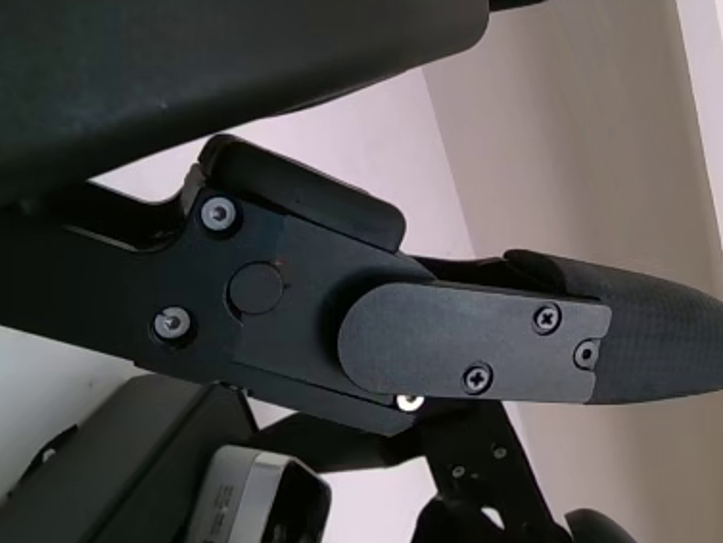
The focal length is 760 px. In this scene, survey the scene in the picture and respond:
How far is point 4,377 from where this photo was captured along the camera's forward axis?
0.168 m

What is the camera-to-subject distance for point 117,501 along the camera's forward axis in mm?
147

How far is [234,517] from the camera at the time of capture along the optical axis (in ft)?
0.533

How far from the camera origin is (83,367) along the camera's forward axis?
188mm

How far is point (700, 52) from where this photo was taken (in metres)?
0.377

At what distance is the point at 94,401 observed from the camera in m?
0.189

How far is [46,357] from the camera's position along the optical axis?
0.586 ft
